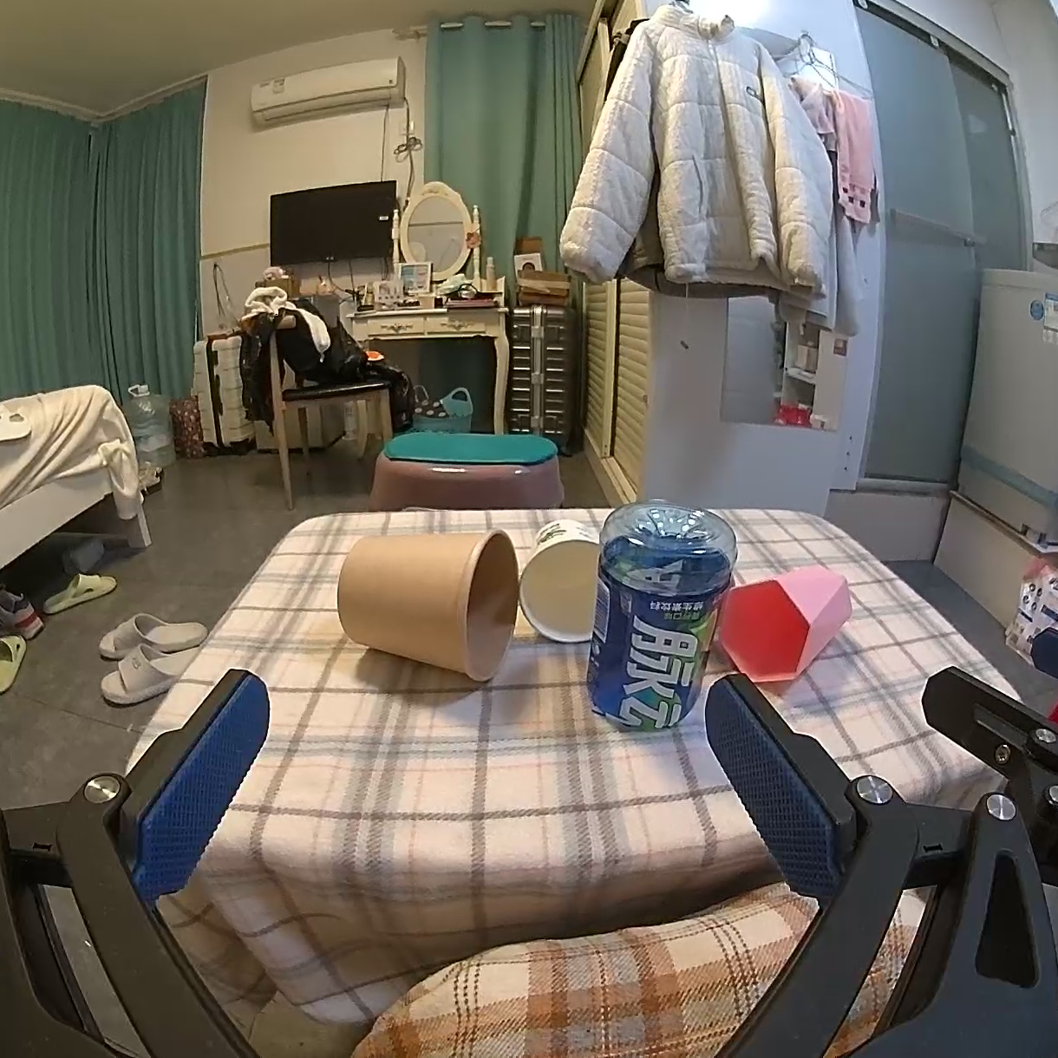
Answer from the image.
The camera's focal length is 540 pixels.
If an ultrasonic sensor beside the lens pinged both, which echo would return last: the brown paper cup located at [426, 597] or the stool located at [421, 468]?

The stool.

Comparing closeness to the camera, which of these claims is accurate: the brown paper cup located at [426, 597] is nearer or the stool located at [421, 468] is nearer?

The brown paper cup is nearer.

